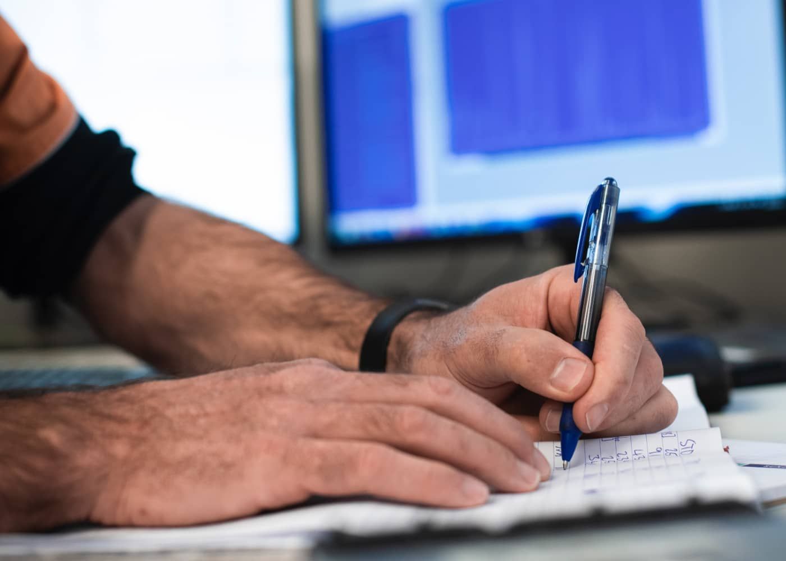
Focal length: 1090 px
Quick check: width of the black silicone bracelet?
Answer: About 1.4 centimeters.
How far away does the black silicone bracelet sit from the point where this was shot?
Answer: About 60.7 centimeters.
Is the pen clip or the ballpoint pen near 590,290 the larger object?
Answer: The ballpoint pen.
